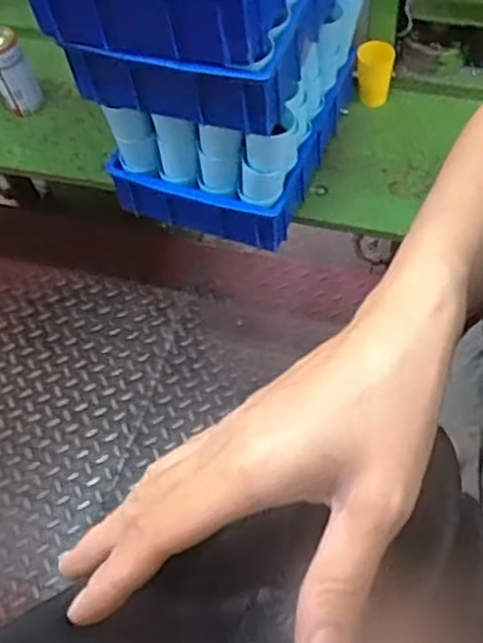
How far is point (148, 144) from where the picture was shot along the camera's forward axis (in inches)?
36.69

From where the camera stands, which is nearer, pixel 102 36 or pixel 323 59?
pixel 102 36

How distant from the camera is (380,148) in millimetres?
1086

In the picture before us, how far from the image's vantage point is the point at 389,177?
1056mm

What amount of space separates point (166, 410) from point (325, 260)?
54.0 cm

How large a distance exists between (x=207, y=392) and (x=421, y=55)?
0.730 meters

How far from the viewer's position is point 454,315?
26.4cm

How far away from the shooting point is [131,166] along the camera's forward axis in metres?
0.966

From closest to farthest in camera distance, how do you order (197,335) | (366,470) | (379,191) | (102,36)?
1. (366,470)
2. (102,36)
3. (379,191)
4. (197,335)

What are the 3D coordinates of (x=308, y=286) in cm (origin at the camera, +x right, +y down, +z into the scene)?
(13.9, -7.5, 142.7)

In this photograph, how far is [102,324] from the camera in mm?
1443

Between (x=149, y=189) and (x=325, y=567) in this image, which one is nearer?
(x=325, y=567)

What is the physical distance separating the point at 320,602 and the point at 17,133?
1081 mm

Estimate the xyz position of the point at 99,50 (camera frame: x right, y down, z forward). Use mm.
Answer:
(-159, -305, 759)

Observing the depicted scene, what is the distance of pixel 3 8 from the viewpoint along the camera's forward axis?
50.08 inches

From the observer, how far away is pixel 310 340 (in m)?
1.389

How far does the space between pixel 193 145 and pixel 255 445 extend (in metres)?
0.734

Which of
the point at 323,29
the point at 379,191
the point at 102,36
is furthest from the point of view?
the point at 379,191

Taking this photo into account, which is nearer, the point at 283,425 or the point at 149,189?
the point at 283,425

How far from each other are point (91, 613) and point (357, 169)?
2.970ft

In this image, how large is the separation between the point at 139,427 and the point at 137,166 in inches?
22.09

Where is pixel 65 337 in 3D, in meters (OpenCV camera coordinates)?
(-0.348, 0.024, 1.445)

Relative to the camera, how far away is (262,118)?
2.591 feet
